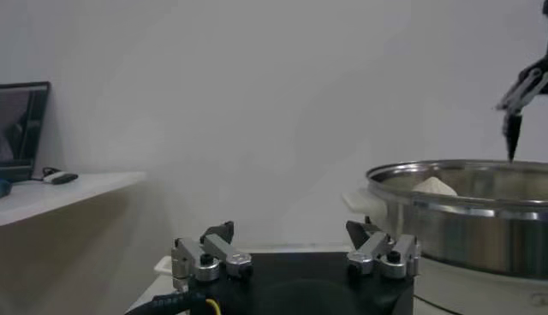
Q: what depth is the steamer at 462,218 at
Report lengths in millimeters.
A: 278 mm
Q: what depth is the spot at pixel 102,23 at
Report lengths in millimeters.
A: 662 mm
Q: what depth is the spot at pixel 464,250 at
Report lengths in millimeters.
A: 281 mm
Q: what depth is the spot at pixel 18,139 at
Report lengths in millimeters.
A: 652 mm
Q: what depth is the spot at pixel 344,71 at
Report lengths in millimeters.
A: 664 mm
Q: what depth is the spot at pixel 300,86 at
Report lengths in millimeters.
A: 672 mm
